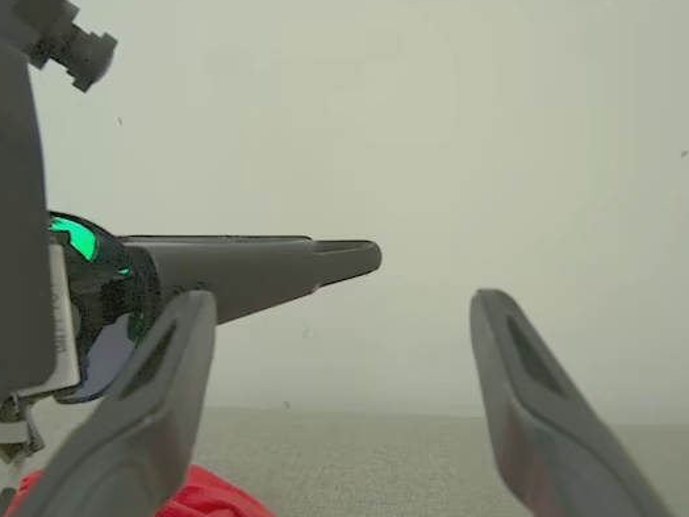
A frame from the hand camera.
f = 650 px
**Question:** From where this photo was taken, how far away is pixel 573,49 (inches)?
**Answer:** approx. 22.8 inches

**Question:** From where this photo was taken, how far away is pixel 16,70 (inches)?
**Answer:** approx. 5.8 inches

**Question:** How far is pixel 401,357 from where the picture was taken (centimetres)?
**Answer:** approx. 69.8 centimetres

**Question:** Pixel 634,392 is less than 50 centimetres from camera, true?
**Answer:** no

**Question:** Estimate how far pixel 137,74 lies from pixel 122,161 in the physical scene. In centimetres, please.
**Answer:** approx. 9.3 centimetres

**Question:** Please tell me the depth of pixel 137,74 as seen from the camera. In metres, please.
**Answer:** approx. 0.661 metres

